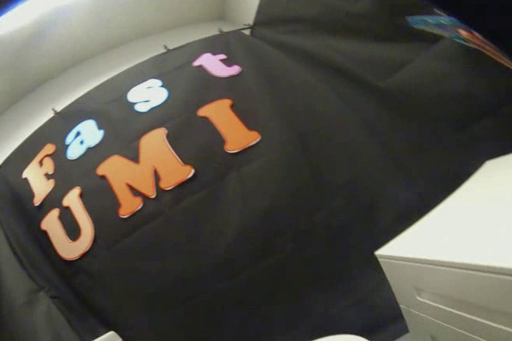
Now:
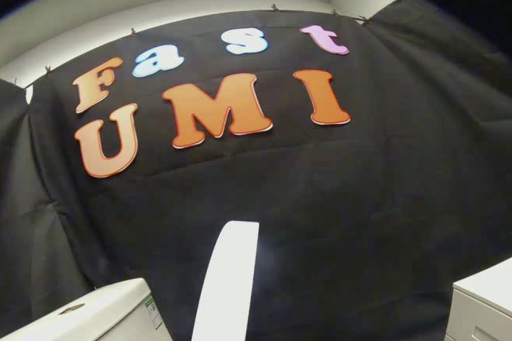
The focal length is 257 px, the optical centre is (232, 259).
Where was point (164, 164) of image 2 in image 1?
[119, 234]
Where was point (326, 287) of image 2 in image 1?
[301, 295]
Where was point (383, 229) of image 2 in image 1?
[331, 225]
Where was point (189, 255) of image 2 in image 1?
[169, 303]
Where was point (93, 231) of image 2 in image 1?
[86, 303]
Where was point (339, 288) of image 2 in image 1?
[313, 293]
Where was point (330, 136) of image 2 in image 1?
[247, 160]
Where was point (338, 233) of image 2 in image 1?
[288, 244]
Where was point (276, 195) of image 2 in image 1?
[219, 231]
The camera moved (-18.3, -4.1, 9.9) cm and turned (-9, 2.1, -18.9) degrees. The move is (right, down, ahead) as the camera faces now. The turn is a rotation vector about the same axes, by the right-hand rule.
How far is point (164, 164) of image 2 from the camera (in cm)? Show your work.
Same point in image 1: (119, 234)
Lens distortion: too large to triangulate
Estimated depth ≈ 90.8 cm
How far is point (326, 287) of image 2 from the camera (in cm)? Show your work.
Same point in image 1: (301, 295)
Lens distortion: too large to triangulate
Estimated depth ≈ 103.0 cm
